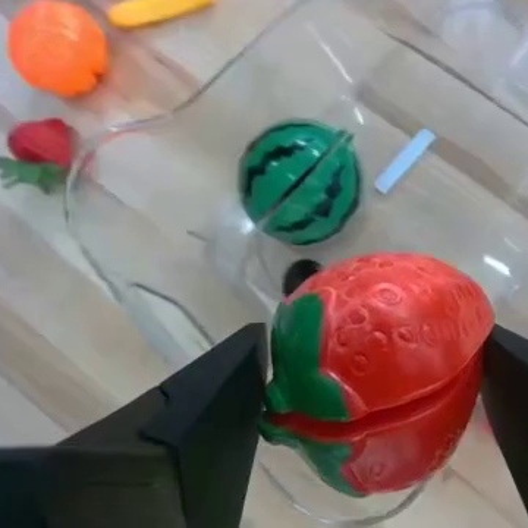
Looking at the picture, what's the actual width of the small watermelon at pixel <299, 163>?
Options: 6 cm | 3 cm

6 cm

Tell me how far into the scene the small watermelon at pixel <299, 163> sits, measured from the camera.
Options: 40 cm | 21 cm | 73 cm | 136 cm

21 cm

